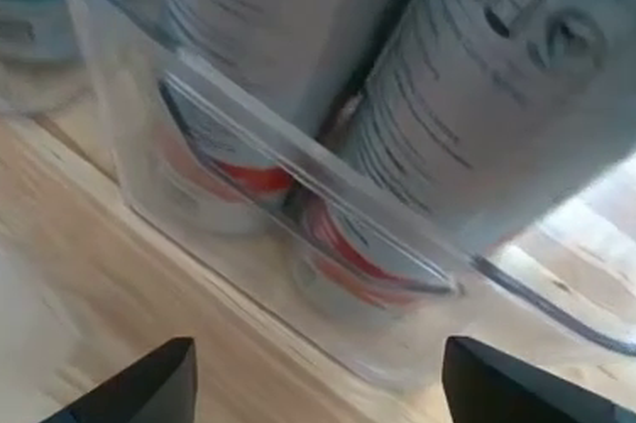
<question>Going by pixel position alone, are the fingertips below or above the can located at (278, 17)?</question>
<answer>The fingertips appear below the can located at (278, 17) in the shot.</answer>
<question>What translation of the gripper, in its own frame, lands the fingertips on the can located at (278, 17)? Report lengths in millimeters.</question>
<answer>Move the gripper 11 millimeters to the left, 64 millimeters up and 26 millimeters forward.</answer>
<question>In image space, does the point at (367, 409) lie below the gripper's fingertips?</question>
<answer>Yes.</answer>
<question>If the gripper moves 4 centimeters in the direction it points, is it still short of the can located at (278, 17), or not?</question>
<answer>No</answer>
